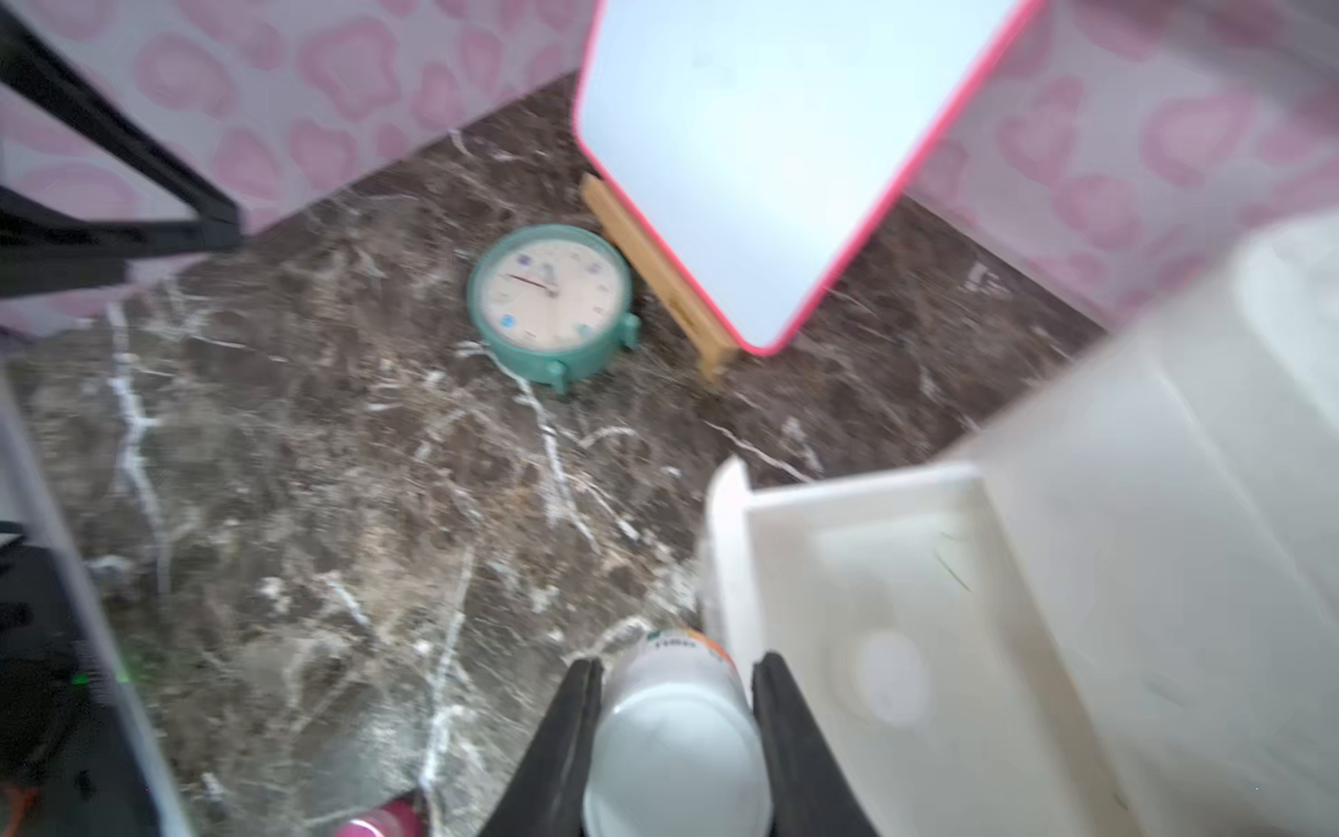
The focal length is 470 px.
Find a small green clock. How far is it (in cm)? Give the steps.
Pixel: (551, 280)
Endpoints: (511, 233), (599, 369)
Size in pixels = sqrt((599 - 511)**2 + (369 - 233)**2) = 162 px
Physical size ~ 13.0 cm
Depth = focal length * physical size / size in pixels = 470 * 13.0 / 162 = 37.7 cm
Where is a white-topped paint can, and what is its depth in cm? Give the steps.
Pixel: (676, 780)
Endpoints: (595, 733), (758, 733)
Size in pixels = 758 - 595 = 163 px
Physical size ~ 2.6 cm
Depth = focal length * physical size / size in pixels = 470 * 2.6 / 163 = 7.5 cm
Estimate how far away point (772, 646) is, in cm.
22.4
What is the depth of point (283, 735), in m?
0.271
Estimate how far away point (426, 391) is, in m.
0.366
